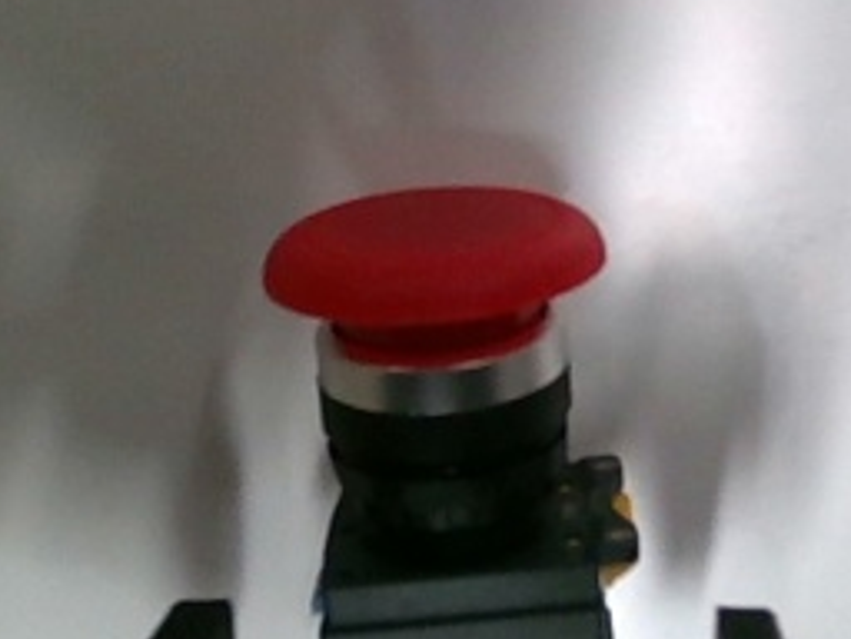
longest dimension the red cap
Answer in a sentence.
I'd guess 0.038 metres.
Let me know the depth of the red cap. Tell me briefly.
0.141 metres.
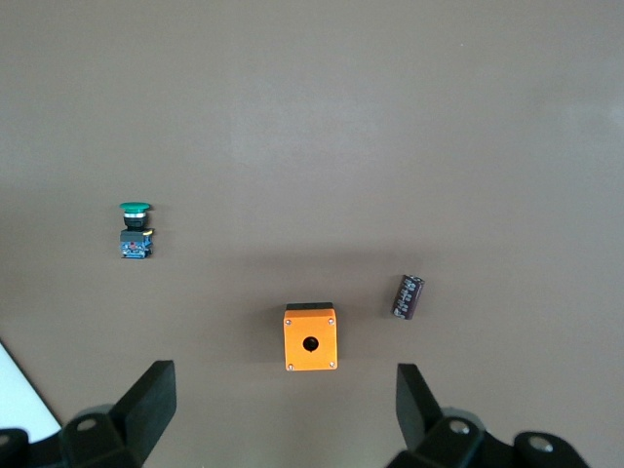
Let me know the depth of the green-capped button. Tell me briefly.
0.522 metres.
